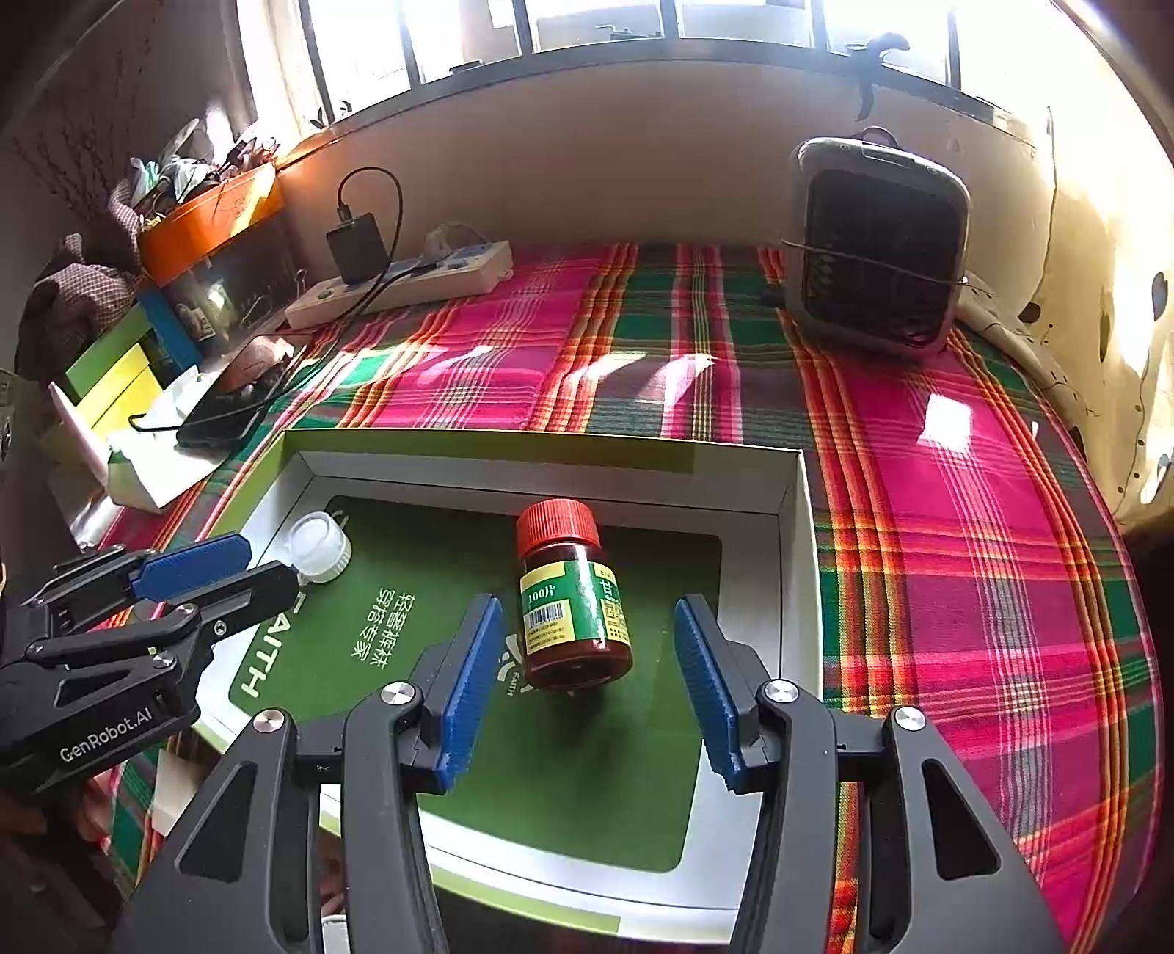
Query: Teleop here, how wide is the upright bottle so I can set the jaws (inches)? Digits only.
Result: 1.2
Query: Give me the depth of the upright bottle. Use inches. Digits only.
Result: 4.9
